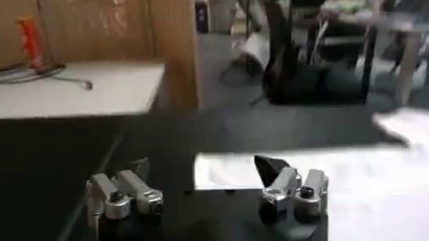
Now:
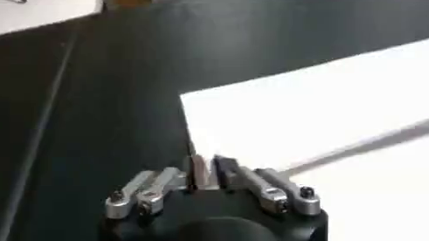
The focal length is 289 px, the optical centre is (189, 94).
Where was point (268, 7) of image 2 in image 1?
[298, 135]
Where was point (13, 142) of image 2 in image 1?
[51, 222]
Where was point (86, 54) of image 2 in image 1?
[130, 149]
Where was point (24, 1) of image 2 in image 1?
[90, 88]
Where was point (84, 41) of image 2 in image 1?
[131, 136]
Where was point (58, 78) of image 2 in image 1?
[101, 167]
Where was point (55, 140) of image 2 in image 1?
[86, 228]
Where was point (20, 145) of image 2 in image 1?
[56, 226]
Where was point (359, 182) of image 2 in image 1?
out of view
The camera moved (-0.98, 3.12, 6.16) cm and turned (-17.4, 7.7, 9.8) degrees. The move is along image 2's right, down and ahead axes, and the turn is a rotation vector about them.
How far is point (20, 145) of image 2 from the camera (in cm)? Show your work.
In image 1: (56, 226)
Lens distortion: small
Corrected for the turn = (56, 226) rotated by (17.4, -7.7, -9.8) degrees = (39, 158)
Disparity in x = 39 - 20 = 19 px
Pixels from centre = 39 - 189 = -150 px
Depth = (focal length * move right - pixels from centre * move ahead) / disparity = (289 * (-0.98) - (-150) * 6.16) / 19 = (-283.22 - (-924)) / 19 = 640.78 / 19 = 33.7 cm
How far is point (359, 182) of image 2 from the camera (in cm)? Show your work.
In image 1: out of view, so can't triangulate
Depth: about 21.8 cm
